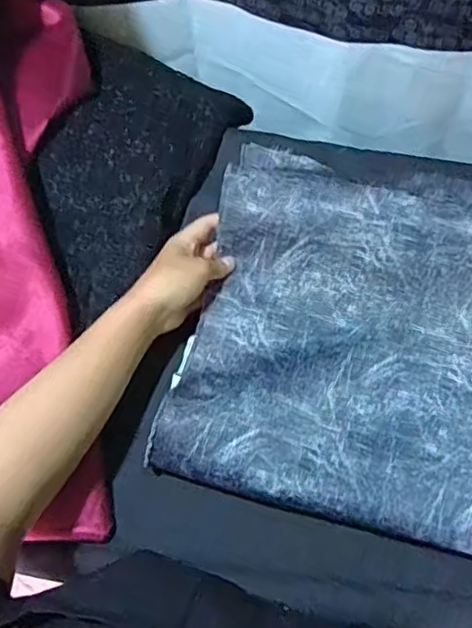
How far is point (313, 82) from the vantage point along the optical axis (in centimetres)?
78.6

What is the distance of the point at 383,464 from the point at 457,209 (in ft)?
0.755

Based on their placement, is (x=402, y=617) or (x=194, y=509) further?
(x=194, y=509)

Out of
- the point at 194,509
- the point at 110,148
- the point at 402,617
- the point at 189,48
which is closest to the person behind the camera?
the point at 402,617

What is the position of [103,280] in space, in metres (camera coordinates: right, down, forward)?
(-0.120, -0.030, 0.512)

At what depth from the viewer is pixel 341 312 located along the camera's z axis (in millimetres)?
510

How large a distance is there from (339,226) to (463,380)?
17.5 centimetres

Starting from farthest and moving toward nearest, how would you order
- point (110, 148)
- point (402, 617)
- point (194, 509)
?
point (110, 148) > point (194, 509) > point (402, 617)

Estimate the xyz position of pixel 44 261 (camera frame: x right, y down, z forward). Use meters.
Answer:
(-0.164, -0.045, 0.489)

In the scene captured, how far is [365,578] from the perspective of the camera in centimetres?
44.5

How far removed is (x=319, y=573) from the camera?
17.85 inches

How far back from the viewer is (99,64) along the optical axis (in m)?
0.684

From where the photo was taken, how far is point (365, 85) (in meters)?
0.751

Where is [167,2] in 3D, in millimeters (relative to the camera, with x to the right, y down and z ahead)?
(-87, -400, 745)

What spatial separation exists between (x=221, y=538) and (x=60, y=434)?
0.171 meters

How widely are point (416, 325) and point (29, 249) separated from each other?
34.3 cm

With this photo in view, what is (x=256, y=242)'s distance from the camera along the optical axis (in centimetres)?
53.0

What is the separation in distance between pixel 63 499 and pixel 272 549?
18.1 centimetres

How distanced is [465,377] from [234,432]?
0.204m

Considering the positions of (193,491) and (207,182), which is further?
(207,182)

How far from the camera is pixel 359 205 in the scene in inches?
19.79

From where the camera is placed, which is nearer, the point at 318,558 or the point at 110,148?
the point at 318,558

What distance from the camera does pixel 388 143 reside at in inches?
32.08
